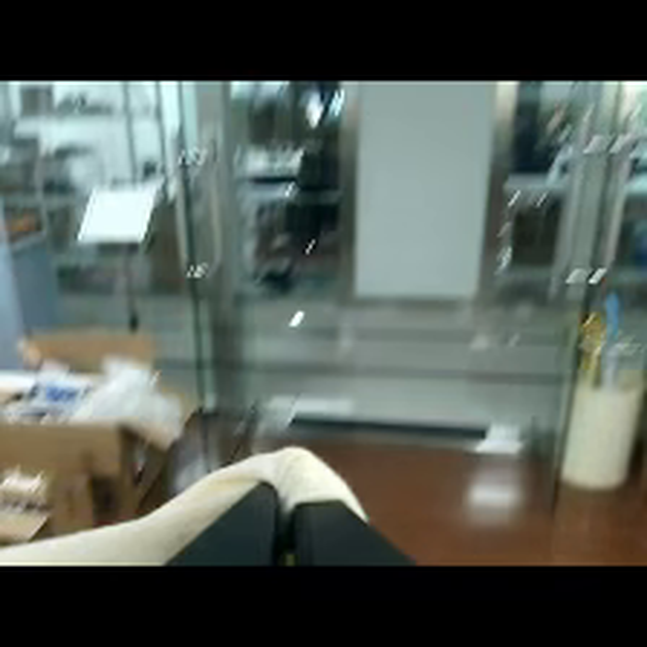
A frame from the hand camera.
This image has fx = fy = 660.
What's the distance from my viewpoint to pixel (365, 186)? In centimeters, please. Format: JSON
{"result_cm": 332.4}
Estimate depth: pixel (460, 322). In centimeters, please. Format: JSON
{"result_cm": 356.5}
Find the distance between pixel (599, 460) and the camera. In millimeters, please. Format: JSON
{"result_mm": 2944}
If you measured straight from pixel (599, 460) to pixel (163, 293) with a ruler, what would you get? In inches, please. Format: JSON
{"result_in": 83.6}
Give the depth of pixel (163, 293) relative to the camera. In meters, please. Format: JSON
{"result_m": 3.148}
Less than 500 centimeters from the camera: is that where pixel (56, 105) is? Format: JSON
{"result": true}
